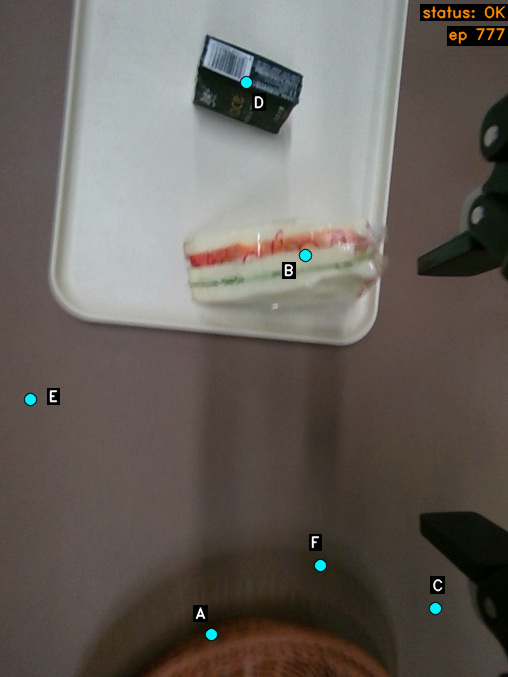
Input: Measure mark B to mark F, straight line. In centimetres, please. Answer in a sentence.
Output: I'd say 28.2 centimetres.
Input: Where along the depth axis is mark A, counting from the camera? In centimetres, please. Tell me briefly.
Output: 30.7 centimetres.
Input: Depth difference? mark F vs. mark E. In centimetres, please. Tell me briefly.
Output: by 6.3 centimetres
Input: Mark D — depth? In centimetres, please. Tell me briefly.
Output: 29.2 centimetres.
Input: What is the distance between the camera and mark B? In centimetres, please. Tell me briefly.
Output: Estimated at 27.7 centimetres.
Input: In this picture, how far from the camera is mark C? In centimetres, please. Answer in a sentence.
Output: Mark C sits about 40.6 centimetres away.
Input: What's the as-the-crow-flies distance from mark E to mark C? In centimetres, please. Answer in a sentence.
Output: It's about 42.5 centimetres.
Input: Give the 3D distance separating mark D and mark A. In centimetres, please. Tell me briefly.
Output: 40.7 centimetres
